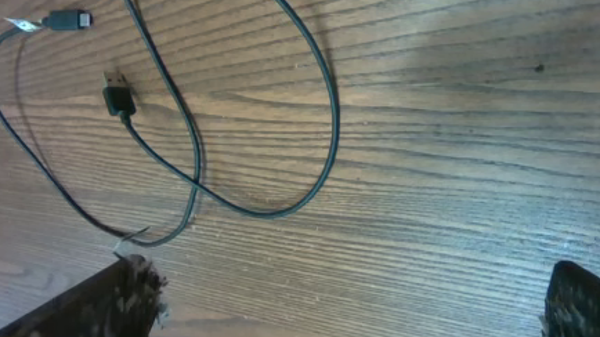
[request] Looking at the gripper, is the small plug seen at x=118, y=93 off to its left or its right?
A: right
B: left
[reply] B
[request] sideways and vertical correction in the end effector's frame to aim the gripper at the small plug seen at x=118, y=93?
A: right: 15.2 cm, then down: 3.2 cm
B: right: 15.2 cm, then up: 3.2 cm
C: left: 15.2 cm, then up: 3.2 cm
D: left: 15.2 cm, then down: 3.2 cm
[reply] D
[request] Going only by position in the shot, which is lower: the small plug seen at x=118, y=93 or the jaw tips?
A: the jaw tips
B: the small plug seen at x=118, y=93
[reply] A
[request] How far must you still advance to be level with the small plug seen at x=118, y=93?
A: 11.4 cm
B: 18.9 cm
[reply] B
